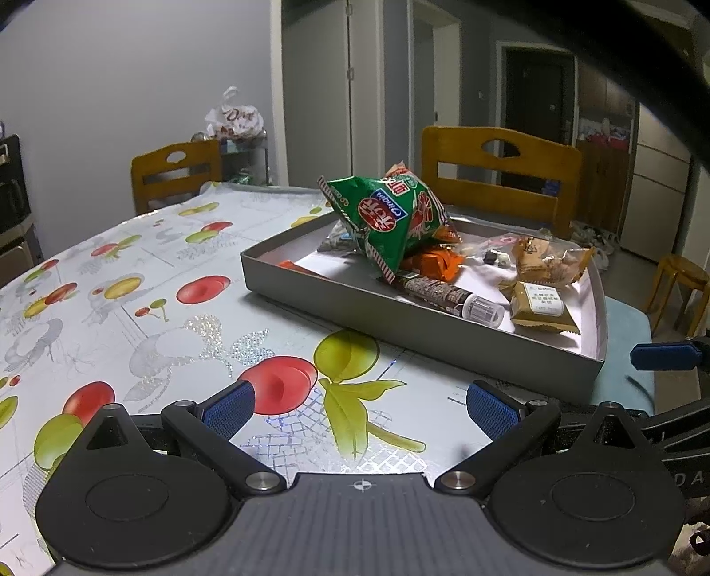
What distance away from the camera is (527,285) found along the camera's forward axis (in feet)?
0.81

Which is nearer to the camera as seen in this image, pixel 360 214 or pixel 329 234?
pixel 360 214

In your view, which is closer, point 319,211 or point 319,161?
point 319,211

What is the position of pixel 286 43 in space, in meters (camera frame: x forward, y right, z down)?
(2.171, -0.666, -2.248)

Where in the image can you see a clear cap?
(484, 311)

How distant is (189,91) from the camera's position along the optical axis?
3.764ft

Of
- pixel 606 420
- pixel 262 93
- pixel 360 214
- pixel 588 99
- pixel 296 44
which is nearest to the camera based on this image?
pixel 606 420

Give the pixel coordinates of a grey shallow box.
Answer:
(400,310)

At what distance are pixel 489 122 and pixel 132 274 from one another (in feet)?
13.89

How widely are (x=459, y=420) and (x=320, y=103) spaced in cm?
277.4

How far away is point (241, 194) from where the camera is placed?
0.64m

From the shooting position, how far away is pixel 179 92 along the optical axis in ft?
3.66

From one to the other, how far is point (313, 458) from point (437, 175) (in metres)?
0.82

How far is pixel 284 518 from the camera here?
0.05 m

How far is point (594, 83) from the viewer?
225.1cm

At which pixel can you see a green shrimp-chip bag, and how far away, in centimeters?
(386, 217), 27.6 centimeters

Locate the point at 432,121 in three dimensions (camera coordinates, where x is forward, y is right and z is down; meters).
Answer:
(3.081, 0.733, -1.911)

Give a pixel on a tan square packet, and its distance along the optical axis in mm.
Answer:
(542, 306), 226 mm

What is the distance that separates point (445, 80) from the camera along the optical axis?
281.9cm

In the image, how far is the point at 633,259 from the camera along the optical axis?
2.30 meters

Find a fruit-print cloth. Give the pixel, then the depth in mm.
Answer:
(133, 288), 325 mm

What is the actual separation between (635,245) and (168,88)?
3687 mm
